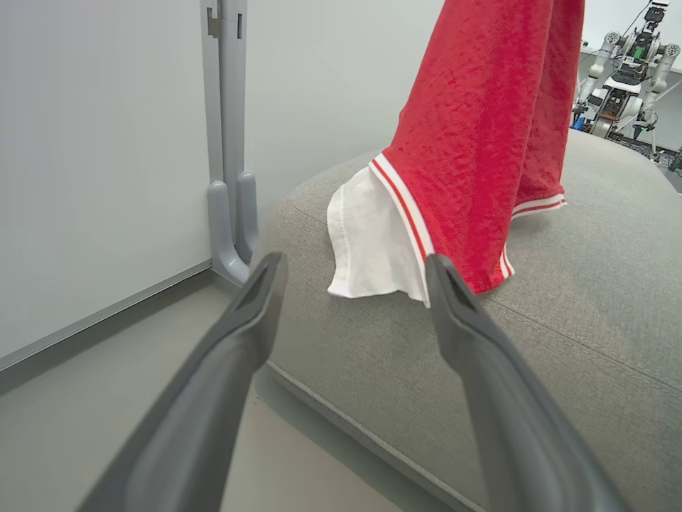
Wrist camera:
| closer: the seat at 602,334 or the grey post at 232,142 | The seat |
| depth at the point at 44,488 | 40.4 centimeters |
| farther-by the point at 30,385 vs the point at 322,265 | 13.8 centimeters |
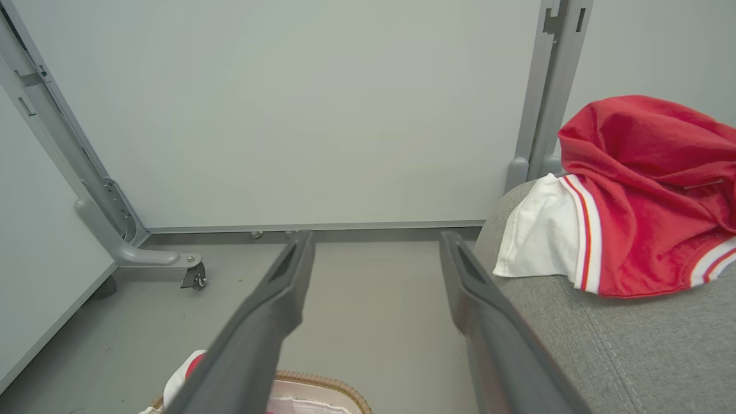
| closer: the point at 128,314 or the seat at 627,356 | The seat at 627,356 |
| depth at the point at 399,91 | 63.8 centimeters |
